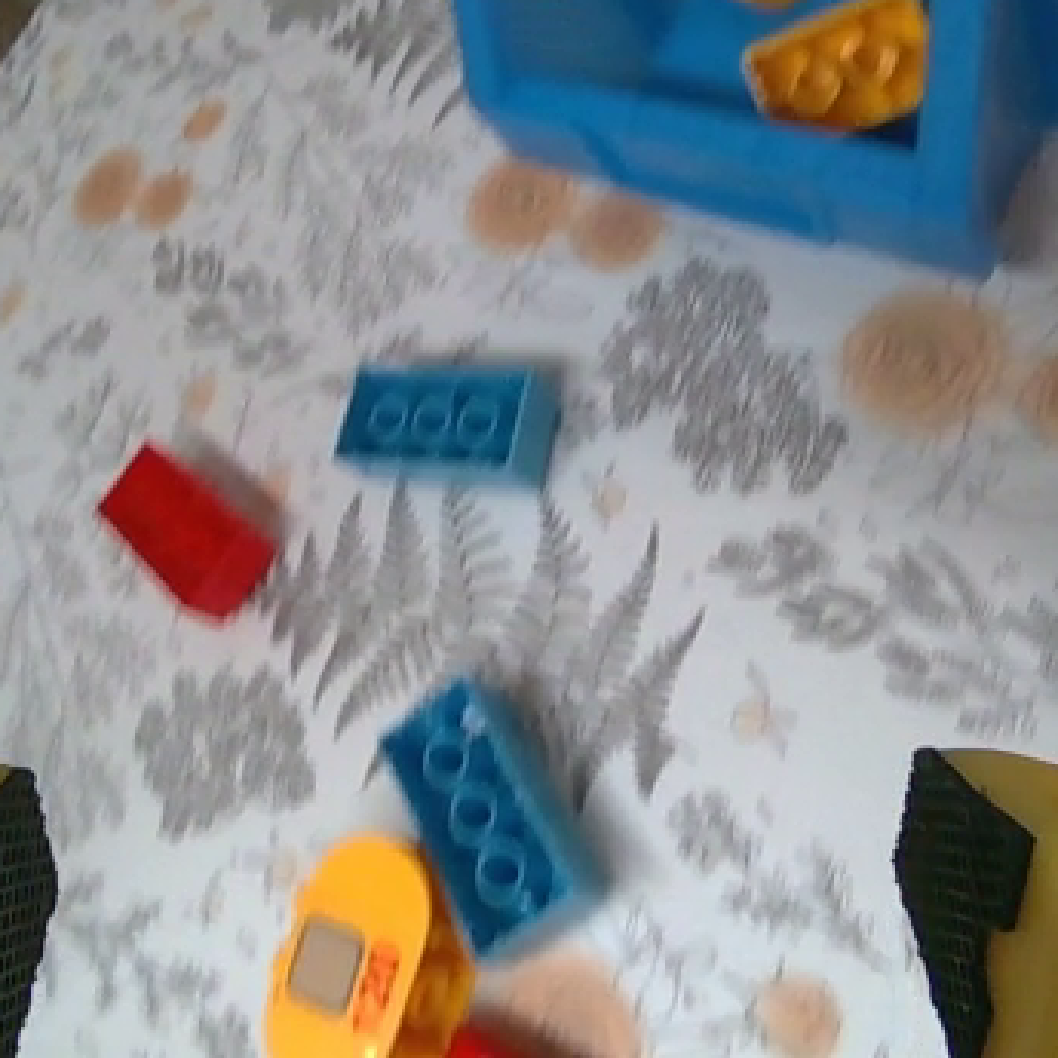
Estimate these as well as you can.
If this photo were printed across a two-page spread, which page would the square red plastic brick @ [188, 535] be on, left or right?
left

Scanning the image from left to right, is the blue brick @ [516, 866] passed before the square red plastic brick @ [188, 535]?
no

